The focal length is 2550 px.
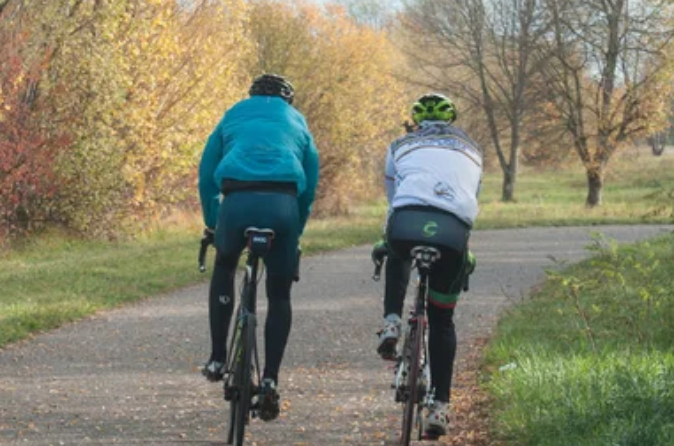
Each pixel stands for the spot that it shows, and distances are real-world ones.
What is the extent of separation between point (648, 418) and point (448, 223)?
1626 millimetres

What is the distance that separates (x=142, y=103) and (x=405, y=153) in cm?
3463

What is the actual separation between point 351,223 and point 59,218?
15.6m

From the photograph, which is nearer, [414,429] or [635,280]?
[414,429]

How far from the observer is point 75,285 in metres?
31.7

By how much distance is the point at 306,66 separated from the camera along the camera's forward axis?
76.9 m

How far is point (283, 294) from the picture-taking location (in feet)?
48.7

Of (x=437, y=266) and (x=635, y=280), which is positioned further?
(x=635, y=280)

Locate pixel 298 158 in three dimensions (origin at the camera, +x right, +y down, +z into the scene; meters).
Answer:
(-0.22, -0.37, 14.69)

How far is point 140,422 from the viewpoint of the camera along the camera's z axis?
16394 mm

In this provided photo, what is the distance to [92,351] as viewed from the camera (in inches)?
879

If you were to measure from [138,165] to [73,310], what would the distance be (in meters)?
22.8

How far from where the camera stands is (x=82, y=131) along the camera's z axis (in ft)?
155

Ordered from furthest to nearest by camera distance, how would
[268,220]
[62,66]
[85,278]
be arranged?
[62,66] > [85,278] > [268,220]

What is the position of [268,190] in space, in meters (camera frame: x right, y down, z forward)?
(-0.38, -0.18, 14.22)

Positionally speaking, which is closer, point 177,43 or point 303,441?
point 303,441

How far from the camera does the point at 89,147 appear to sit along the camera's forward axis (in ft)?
154

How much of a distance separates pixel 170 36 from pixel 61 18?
3.17 metres

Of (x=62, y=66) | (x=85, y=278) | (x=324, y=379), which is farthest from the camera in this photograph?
(x=62, y=66)

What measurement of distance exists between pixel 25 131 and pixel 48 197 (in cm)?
443

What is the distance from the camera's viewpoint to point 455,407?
17585mm

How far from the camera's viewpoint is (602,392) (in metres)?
15.6

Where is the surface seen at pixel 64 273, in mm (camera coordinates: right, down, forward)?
(-3693, 684, 34578)
